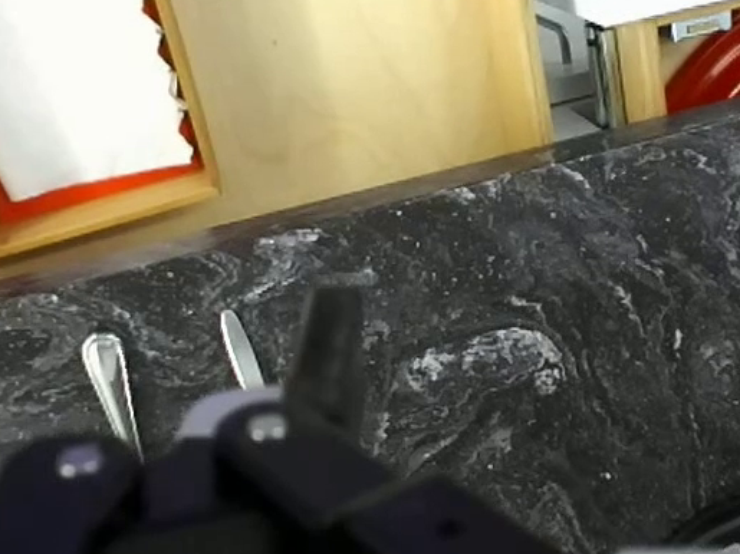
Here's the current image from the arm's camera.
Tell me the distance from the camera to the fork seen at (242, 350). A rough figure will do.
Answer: 58 centimeters
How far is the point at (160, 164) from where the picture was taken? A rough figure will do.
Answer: 68 centimeters
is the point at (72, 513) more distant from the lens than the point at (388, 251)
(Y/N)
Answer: N
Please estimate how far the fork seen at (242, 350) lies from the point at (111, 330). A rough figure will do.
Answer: 7 centimeters
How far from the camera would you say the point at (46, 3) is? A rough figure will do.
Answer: 63 centimeters
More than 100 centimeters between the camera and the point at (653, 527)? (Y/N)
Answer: N
